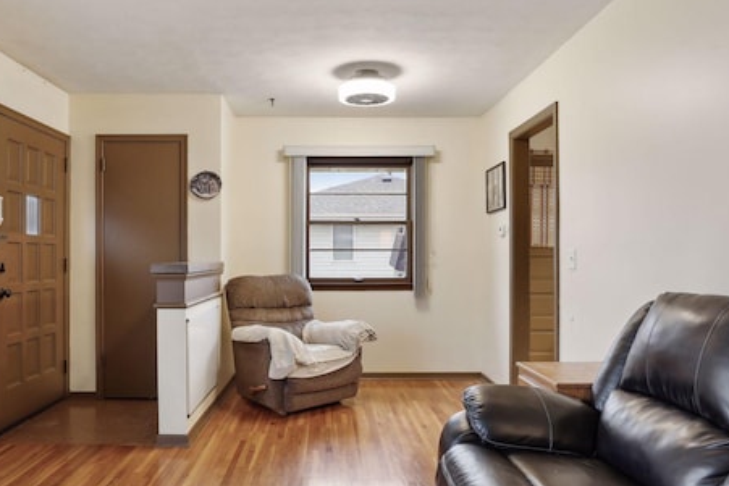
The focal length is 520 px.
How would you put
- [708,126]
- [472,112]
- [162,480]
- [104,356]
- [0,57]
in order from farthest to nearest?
[472,112] → [104,356] → [0,57] → [162,480] → [708,126]

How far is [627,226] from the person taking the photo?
2.73 meters

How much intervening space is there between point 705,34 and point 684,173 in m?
0.53

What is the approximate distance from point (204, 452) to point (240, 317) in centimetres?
137

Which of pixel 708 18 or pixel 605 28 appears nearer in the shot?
pixel 708 18

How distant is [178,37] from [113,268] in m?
2.00

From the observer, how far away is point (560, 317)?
11.2ft

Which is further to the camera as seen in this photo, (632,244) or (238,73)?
(238,73)

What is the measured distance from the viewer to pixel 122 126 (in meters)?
4.19

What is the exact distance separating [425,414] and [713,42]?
9.09ft

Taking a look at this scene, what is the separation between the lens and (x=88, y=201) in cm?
415

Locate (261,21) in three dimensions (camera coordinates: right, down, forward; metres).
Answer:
(-0.59, -1.23, 2.93)

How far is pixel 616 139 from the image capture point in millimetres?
2831

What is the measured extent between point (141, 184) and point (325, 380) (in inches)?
86.5

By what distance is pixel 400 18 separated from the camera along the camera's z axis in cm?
295

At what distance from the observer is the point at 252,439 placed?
320 cm

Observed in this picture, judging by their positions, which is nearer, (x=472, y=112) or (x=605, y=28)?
(x=605, y=28)

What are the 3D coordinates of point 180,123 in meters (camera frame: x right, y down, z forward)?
(-1.52, -0.98, 4.22)

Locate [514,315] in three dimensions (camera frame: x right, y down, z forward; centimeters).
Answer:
(117, 58, 424)

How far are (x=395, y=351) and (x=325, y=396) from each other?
4.01 feet

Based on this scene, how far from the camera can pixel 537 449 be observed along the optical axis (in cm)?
186

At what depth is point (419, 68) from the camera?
12.3 ft

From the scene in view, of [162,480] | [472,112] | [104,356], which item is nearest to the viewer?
[162,480]
